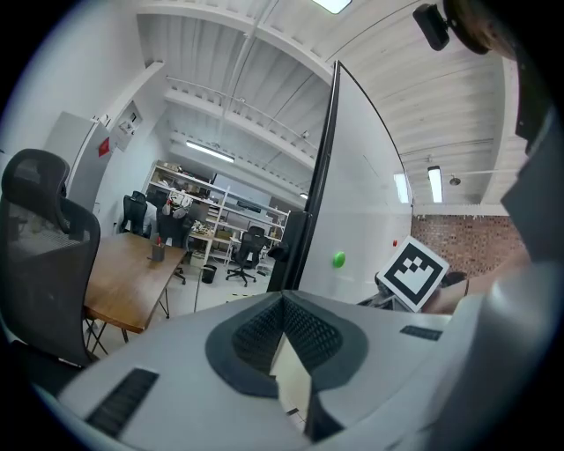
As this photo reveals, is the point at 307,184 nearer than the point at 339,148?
No

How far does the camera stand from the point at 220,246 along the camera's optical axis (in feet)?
14.444

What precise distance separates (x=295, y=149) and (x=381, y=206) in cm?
298.9

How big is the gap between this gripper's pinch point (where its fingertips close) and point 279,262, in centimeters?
9.1

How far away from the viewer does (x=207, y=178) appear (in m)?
4.924

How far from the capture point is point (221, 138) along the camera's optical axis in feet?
10.042

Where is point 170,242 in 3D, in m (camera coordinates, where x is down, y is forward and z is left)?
(0.283, 1.687, 1.734)

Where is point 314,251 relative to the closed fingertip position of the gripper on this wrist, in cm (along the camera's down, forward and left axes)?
(-0.5, 12.1, -4.8)

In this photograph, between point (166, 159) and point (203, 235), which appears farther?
point (166, 159)

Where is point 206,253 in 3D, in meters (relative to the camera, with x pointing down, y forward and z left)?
(0.643, 2.687, 1.693)

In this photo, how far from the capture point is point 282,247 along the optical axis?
0.191m

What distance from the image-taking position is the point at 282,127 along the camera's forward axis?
7.704 feet

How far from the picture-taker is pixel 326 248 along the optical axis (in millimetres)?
249

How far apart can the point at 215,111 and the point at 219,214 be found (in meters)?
2.613

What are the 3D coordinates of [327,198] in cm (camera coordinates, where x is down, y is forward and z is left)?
(-4.9, 24.4, -8.5)

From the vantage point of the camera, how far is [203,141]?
3299mm

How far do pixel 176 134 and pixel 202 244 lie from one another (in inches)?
135.44

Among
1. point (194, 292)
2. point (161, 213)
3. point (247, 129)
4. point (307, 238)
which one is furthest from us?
point (247, 129)

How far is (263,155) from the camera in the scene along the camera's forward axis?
3.561m

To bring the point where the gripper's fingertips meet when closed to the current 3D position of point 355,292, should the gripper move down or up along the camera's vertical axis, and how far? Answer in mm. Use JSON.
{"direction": "down", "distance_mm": 151}

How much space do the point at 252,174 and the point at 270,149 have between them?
154.7 cm

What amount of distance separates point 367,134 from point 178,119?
4.296m

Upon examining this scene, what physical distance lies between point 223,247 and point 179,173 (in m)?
2.772

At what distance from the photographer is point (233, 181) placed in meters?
4.605

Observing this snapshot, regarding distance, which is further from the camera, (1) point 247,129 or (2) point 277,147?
(2) point 277,147

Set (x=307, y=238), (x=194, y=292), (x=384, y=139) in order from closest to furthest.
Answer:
1. (x=307, y=238)
2. (x=384, y=139)
3. (x=194, y=292)

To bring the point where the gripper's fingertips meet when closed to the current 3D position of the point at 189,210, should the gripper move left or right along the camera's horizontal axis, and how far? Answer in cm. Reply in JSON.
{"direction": "left", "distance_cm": 145.0}
